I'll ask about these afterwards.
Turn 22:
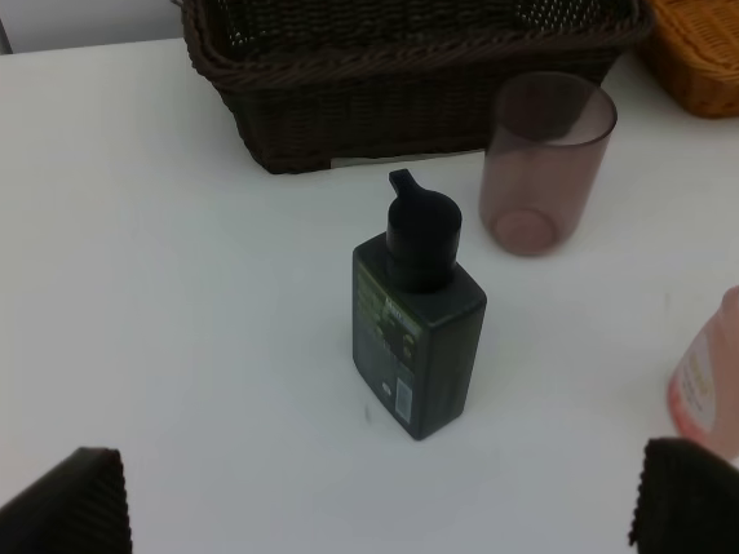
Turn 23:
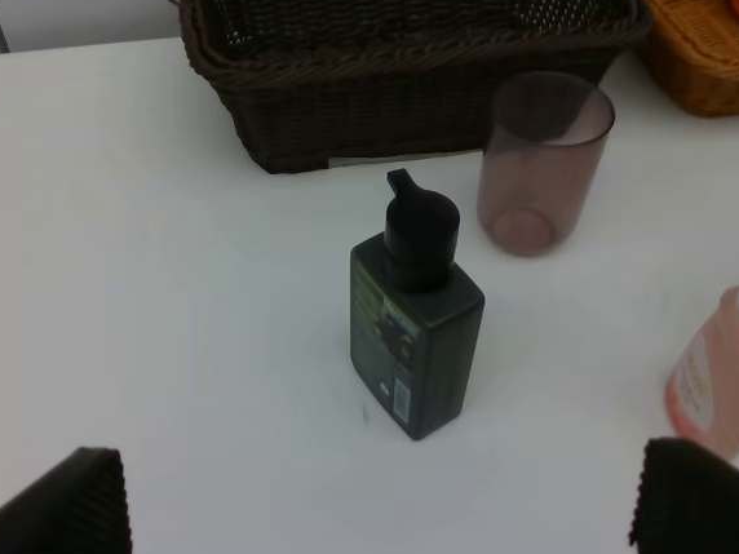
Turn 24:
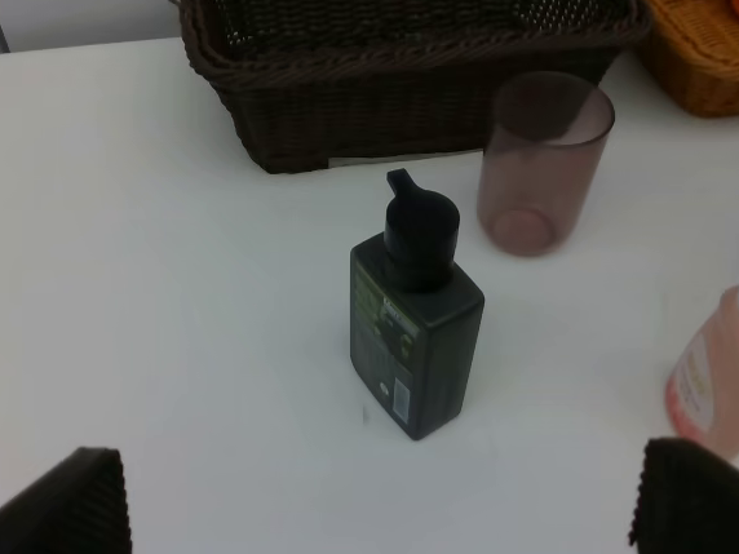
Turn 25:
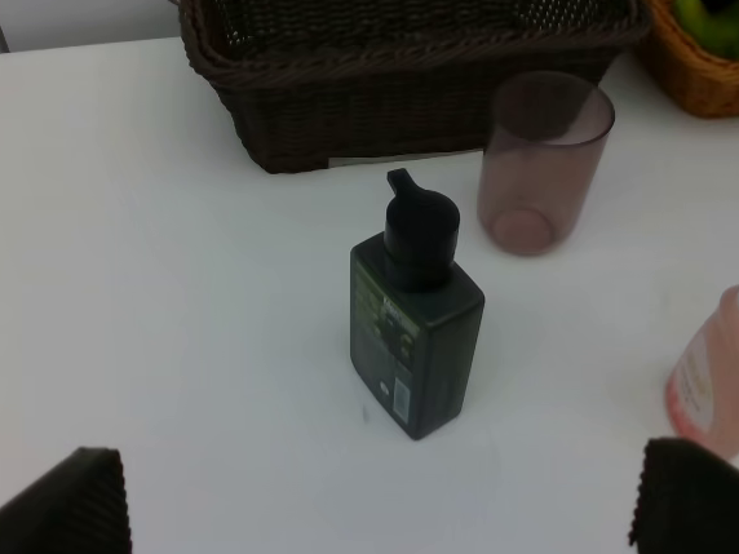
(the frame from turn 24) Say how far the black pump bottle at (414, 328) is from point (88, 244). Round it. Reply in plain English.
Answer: The straight-line distance between the black pump bottle at (414, 328) and point (88, 244) is 10 in.
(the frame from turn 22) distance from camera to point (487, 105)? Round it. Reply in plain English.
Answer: Measured from the camera, point (487, 105) is 20 in away.
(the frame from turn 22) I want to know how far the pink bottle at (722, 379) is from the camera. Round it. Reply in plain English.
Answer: The depth of the pink bottle at (722, 379) is 15 in.
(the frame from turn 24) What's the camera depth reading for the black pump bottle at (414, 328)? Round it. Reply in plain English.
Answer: The black pump bottle at (414, 328) is at a depth of 13 in.
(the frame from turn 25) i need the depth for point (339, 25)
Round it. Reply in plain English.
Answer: The camera is separated from point (339, 25) by 25 in.
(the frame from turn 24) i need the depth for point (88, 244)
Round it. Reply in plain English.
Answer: The range from the camera to point (88, 244) is 19 in.
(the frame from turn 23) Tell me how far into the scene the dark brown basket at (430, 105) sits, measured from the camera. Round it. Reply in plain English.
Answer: Along the camera's viewing axis, the dark brown basket at (430, 105) is 20 in out.
